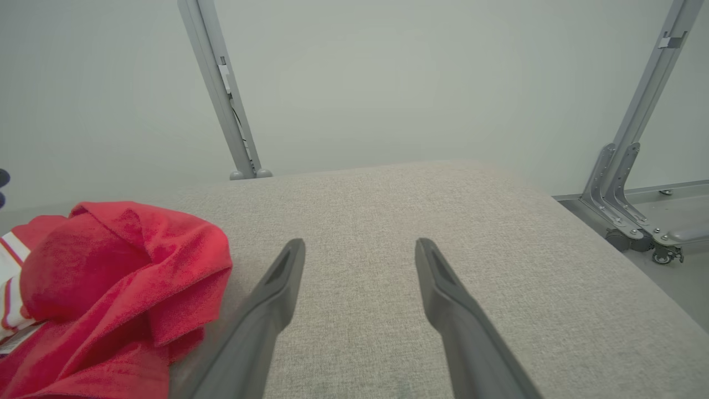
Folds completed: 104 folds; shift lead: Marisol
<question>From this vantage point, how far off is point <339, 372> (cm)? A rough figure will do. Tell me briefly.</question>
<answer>Point <339, 372> sits about 17 centimetres away.</answer>
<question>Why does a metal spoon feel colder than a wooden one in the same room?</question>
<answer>Metal conducts heat away from your hand faster than wood does.</answer>
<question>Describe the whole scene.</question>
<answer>Two gray gripper fingers extend over a light, fabric-like surface. Crumpled red cloth lies on the left, next to something with red and white stripes. Behind the surface are pale panels with metal posts, and one post on the right stands on a base with casters.</answer>
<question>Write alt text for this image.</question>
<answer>A gripper's two gray fingers reach over a pale textured surface with crumpled red fabric on the left.</answer>
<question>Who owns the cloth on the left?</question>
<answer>Can't tell from the photo.</answer>
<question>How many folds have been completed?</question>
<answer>104 folds have been completed.</answer>
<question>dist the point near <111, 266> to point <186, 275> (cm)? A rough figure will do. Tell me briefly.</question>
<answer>Close to 5 centimetres.</answer>
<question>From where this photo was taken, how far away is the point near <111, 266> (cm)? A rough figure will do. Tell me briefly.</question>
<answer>Around 15 centimetres.</answer>
